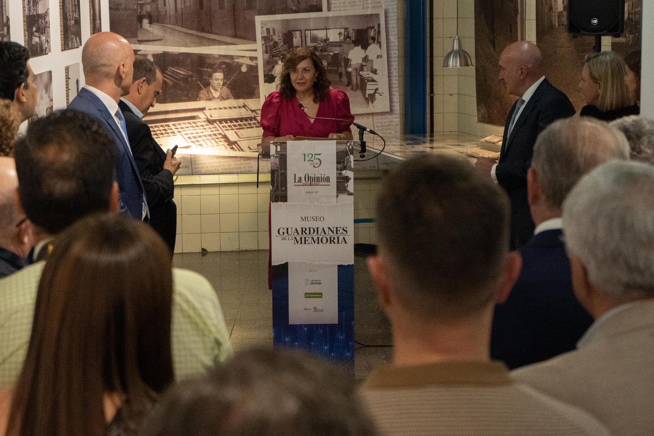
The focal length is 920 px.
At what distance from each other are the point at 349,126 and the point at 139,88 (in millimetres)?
1817

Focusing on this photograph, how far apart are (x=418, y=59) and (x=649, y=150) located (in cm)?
715

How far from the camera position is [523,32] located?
877 centimetres

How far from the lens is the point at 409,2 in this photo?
985 cm

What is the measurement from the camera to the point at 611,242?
1702 mm

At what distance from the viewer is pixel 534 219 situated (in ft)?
8.34

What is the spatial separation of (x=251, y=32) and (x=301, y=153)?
4345 mm

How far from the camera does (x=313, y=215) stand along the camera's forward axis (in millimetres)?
5167

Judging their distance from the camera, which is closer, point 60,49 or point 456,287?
point 456,287

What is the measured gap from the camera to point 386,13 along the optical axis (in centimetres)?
931

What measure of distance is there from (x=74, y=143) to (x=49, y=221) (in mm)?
202

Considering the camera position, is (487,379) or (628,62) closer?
(487,379)

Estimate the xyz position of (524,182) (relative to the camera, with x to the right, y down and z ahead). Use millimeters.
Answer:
(1063, -191, 5023)

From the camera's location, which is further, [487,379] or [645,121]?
[645,121]

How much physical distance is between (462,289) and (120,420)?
23.1 inches

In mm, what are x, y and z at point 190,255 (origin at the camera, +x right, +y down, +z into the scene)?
(-1348, 372, 9089)

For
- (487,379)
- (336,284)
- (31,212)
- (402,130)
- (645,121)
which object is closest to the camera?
(487,379)

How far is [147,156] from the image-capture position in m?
5.06

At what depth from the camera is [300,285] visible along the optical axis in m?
5.24

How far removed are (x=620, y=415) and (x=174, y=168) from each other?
408 cm

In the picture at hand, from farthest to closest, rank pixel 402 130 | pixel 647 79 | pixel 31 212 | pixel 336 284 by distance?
1. pixel 402 130
2. pixel 336 284
3. pixel 647 79
4. pixel 31 212

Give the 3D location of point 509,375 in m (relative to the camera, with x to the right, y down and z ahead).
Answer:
(0.29, 0.25, 1.47)

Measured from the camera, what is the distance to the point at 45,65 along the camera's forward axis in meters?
5.61
